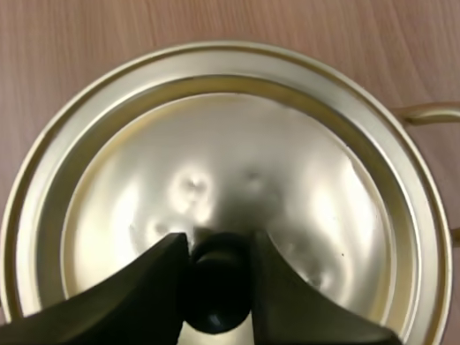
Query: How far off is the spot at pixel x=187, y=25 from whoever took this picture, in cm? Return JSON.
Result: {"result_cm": 19.8}
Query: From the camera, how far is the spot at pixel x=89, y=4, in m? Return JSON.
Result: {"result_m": 0.205}
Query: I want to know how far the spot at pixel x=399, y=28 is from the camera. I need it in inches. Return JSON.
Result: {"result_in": 7.1}
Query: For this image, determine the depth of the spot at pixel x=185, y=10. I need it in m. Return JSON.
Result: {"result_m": 0.197}
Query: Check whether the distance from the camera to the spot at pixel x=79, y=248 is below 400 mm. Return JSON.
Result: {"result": true}
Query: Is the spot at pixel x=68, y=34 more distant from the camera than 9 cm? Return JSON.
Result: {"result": true}
